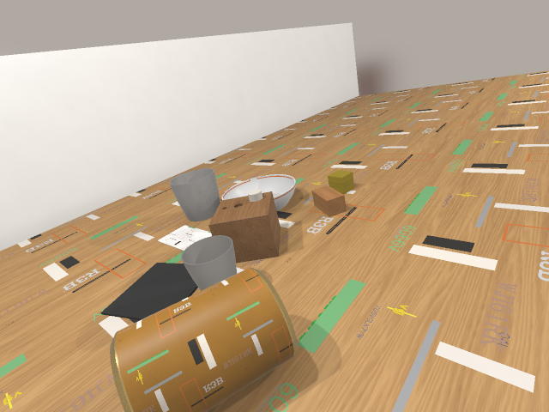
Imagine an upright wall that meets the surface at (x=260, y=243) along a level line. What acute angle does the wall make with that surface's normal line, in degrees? 90°
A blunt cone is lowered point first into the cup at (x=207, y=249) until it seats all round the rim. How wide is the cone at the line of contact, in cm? 5 cm
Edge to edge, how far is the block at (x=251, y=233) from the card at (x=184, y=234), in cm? 3 cm
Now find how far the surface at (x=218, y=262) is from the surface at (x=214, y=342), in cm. 11 cm
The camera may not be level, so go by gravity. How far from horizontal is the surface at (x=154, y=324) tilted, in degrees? 1°
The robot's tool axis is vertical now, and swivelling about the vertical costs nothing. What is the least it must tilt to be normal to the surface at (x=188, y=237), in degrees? 0°
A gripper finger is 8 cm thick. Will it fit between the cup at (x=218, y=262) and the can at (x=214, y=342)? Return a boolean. False
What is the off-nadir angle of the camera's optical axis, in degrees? 67°
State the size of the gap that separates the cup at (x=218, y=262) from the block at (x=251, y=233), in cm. 3 cm
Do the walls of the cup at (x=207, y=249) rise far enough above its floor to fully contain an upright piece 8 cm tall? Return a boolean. False
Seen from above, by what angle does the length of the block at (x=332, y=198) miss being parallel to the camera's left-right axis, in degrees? 72°
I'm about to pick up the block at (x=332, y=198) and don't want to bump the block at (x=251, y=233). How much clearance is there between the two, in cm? 7 cm
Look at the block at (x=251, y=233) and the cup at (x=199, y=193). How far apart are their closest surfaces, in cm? 9 cm
